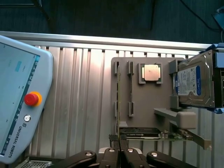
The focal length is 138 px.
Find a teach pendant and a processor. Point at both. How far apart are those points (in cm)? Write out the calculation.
Teach pendant: pixel (21, 101), depth ≈ 34.3 cm
Processor: pixel (151, 73), depth ≈ 36.5 cm
Gap in the image plane ≈ 34.0 cm
Depth gap = 36.5 - 34.3 = 2.2 cm
Distance = √(gap in the image plane² + depth gap²) = √(34.0² + 2.2²) = 34.1 cm
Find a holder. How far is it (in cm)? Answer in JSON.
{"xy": [146, 105], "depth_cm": 37.3}
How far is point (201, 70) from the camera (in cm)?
25.8
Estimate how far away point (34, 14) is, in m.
1.26
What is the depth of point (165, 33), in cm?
128.4
